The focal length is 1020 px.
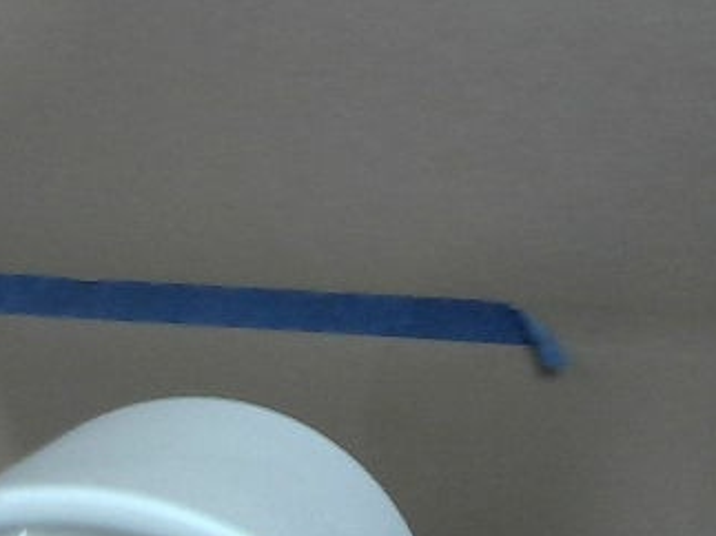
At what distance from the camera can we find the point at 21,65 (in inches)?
9.52

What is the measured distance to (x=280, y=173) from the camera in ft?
0.780

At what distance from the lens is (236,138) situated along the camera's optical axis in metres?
0.238

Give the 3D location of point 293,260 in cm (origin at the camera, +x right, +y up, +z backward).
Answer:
(-1.5, 0.2, -23.9)

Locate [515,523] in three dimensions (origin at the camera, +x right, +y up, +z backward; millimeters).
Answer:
(36, -58, -239)

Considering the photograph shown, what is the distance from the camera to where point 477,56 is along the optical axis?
23.1 cm

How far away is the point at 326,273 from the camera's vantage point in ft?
0.783

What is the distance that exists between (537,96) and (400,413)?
0.259 ft

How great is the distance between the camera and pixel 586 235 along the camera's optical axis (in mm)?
232

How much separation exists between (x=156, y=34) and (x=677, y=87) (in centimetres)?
12.1

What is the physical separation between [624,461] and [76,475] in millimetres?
130

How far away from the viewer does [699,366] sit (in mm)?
233

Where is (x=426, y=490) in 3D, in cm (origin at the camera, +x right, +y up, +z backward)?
(1.6, -5.1, -24.1)

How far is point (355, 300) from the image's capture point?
23.8 cm

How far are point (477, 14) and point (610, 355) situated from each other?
8.3 cm

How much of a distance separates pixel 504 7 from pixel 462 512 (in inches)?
4.55

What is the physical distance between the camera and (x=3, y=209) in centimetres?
24.5
